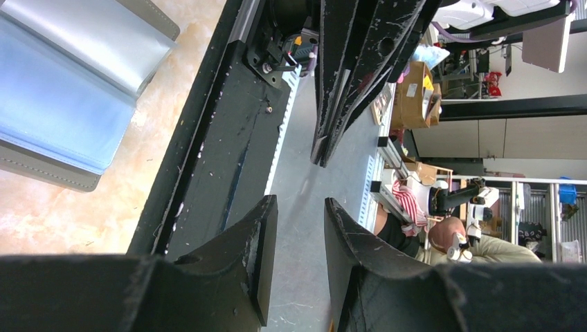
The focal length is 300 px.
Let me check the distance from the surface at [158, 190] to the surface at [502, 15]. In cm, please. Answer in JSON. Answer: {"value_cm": 48.1}
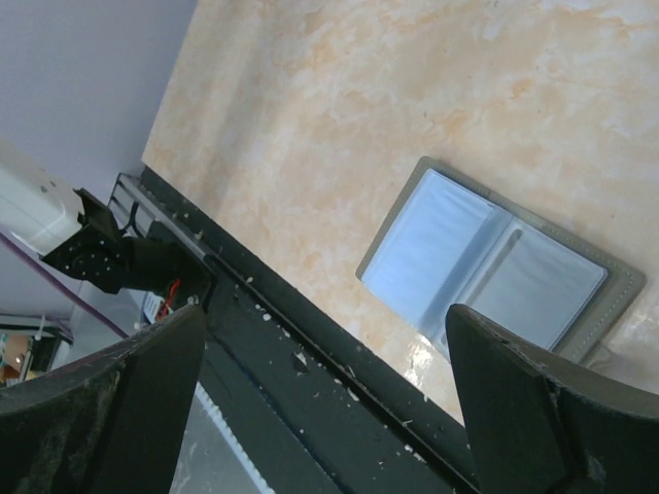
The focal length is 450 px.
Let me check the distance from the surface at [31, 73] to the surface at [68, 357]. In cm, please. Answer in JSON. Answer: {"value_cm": 46.3}
